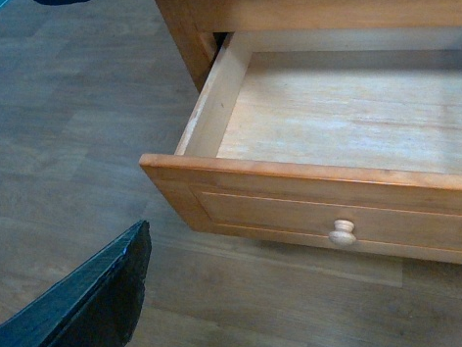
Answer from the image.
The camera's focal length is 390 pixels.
Question: Which is nearer to the fingertips of the gripper, the round knob or the drawer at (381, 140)?
[a] the drawer
[b] the round knob
Answer: [b] the round knob

